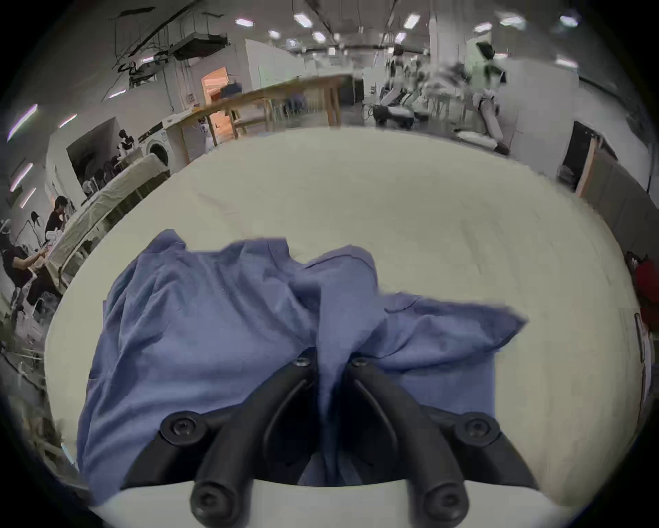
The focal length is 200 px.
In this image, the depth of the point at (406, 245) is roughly 192 mm.
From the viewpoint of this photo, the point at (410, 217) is 225 mm away.
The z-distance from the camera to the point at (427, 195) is 263 mm.
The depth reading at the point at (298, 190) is 289 mm.
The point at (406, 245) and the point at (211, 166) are 612 mm apart.
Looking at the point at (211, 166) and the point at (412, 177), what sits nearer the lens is the point at (412, 177).
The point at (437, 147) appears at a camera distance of 495 mm.
